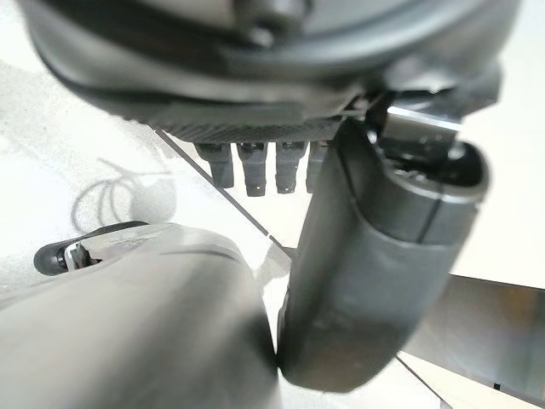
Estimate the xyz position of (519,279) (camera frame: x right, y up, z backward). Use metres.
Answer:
(0.287, -0.077, -0.315)

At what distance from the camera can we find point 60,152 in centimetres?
53.8

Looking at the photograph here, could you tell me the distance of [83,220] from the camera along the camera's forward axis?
56.1cm

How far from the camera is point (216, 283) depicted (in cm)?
12.0

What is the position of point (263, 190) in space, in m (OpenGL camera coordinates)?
(-0.012, 0.014, -0.146)

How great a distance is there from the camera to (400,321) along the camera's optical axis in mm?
60

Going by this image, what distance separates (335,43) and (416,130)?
22mm

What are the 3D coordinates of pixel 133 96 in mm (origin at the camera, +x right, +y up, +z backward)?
(-33, 26, -56)

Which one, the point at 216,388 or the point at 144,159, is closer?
the point at 216,388

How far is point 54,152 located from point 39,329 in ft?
1.999

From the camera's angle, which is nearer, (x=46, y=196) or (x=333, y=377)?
(x=333, y=377)

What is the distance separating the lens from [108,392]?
0.077m

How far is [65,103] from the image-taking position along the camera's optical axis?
539 millimetres

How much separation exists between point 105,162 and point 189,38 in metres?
0.660

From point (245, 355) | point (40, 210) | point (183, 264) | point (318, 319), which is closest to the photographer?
point (318, 319)

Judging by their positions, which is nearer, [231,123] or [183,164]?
[231,123]

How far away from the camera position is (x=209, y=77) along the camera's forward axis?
0.050 metres

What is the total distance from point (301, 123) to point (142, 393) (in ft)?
0.297

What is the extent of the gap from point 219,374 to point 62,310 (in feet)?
0.226

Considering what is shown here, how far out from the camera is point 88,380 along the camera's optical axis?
3.12 inches

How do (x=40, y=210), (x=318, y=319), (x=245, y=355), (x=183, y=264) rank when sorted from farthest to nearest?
1. (x=40, y=210)
2. (x=183, y=264)
3. (x=245, y=355)
4. (x=318, y=319)

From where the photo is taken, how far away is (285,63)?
47 millimetres

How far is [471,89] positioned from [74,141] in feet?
2.310
